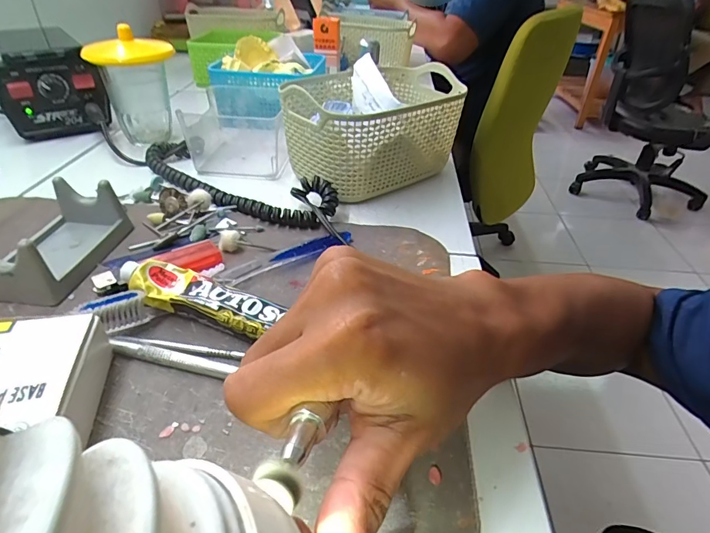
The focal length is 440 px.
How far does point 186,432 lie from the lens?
20.6 cm

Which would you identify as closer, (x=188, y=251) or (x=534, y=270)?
(x=188, y=251)

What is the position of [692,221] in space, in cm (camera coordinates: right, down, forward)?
(147.2, -19.6, 191.5)

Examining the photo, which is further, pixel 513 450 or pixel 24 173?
pixel 24 173

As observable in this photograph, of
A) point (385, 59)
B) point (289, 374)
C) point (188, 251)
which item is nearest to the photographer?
point (289, 374)

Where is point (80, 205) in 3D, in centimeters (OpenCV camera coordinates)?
(-20.7, -4.6, 33.1)

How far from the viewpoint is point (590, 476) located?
1.009 m

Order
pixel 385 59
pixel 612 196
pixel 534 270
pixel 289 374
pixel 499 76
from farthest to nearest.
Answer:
pixel 612 196 > pixel 534 270 > pixel 499 76 > pixel 385 59 > pixel 289 374

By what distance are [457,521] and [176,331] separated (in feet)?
0.589

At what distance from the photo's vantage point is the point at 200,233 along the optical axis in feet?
1.079

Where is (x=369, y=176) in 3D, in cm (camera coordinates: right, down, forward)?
(1.2, -7.7, 37.8)

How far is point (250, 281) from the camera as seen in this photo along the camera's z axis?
296mm

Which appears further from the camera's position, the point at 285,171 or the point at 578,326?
the point at 285,171

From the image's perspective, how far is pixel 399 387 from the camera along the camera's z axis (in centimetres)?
14.6

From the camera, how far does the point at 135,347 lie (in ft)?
0.786

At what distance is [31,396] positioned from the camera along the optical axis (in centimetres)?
18.3

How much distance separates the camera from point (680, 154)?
5.666 ft

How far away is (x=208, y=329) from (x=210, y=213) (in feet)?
0.440

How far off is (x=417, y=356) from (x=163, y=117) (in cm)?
46.3

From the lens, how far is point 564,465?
1.023 metres

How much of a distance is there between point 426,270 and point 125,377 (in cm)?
19.8

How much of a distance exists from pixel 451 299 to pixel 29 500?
6.30 inches

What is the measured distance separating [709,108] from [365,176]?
1.919 metres
